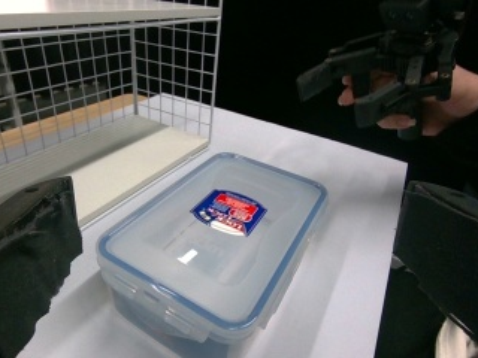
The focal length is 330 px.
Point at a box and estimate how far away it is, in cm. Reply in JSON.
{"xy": [211, 240], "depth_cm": 23.4}
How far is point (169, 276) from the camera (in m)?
0.206
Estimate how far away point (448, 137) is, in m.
0.363
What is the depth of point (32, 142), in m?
0.461
